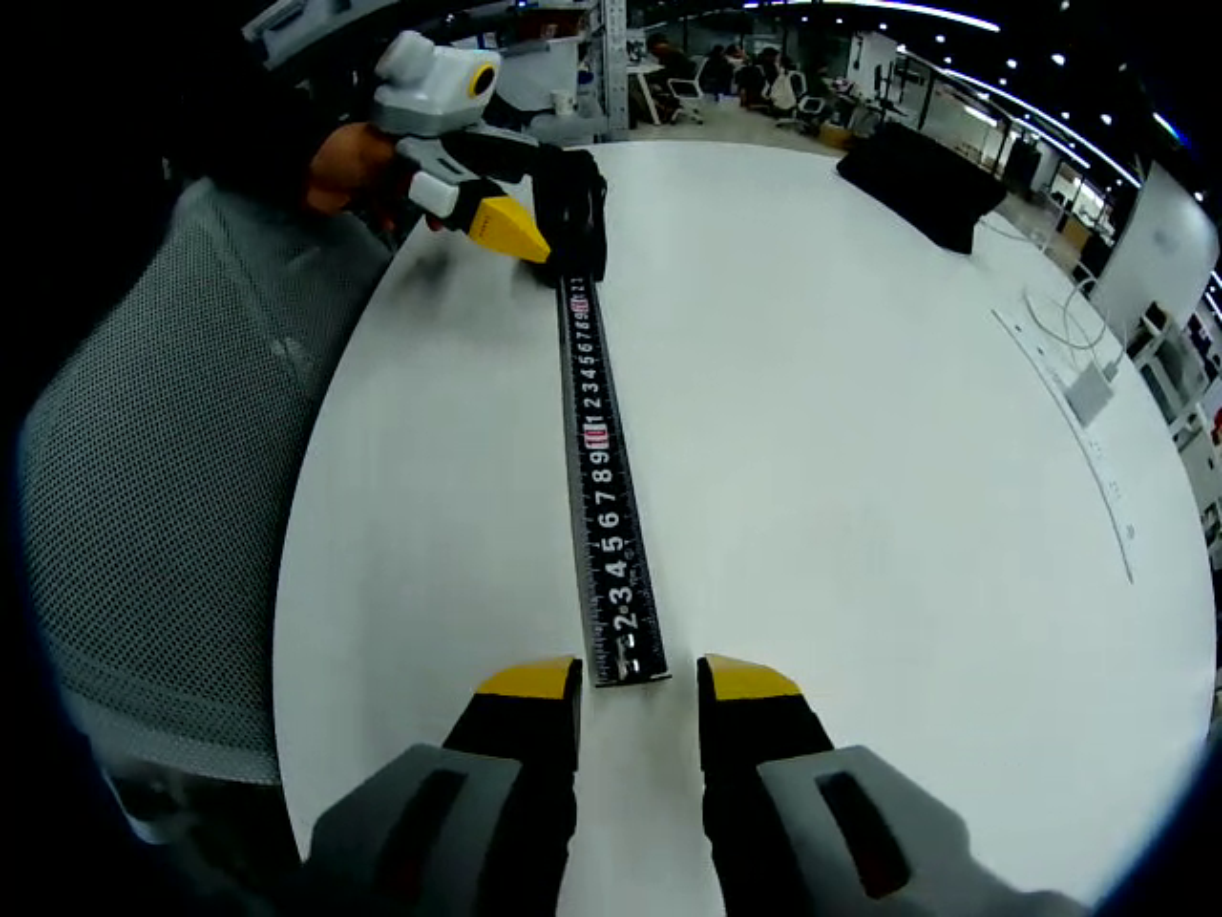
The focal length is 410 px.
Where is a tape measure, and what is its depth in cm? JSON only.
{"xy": [613, 568], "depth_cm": 14.3}
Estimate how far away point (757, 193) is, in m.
0.344
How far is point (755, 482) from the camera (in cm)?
17.4
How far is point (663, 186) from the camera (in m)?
0.350
